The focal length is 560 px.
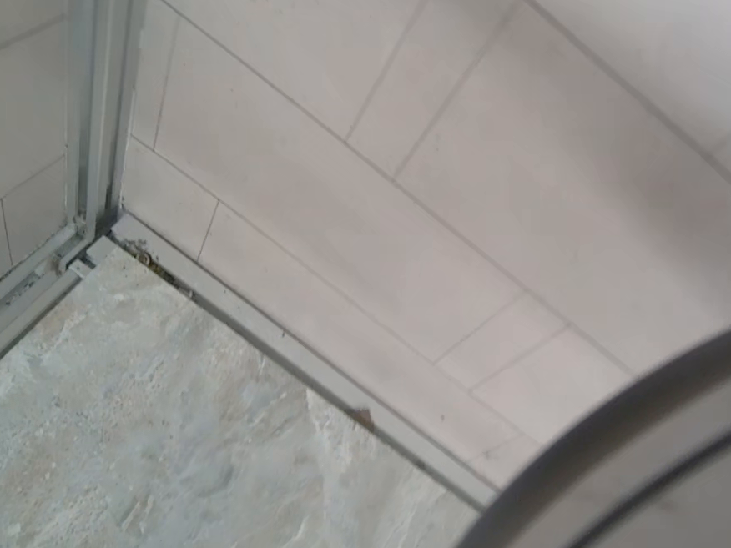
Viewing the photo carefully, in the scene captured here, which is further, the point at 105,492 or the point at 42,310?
the point at 42,310

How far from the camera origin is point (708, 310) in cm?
31.5

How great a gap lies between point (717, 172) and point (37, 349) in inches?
17.14

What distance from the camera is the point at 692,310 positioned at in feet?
1.05

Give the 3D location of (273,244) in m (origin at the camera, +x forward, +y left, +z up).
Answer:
(0.451, 0.074, 0.020)

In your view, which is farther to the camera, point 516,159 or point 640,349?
point 640,349

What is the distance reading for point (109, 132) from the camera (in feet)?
1.38

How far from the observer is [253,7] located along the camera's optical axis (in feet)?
1.06

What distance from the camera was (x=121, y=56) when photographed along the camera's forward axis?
1.224 feet

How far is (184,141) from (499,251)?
0.786 feet

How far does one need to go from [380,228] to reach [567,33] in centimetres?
17.3

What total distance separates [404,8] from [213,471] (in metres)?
0.32

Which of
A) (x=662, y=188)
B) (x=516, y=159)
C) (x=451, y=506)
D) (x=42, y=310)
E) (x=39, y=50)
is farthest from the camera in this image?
(x=451, y=506)

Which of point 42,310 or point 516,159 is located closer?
point 516,159

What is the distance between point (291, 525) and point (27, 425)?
195 millimetres

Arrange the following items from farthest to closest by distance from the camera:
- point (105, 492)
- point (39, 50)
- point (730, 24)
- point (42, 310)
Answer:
point (42, 310) > point (105, 492) > point (39, 50) > point (730, 24)

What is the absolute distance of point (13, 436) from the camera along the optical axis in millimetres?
374

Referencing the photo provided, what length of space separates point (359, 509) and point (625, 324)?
0.25 meters

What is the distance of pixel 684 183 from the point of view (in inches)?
10.84

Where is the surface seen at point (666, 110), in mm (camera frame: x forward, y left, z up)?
(258, -140, 70)

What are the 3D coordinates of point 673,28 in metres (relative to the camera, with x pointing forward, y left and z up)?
(0.236, -0.131, 0.097)

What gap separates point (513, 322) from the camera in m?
0.39

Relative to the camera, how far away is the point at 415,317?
1.424 ft
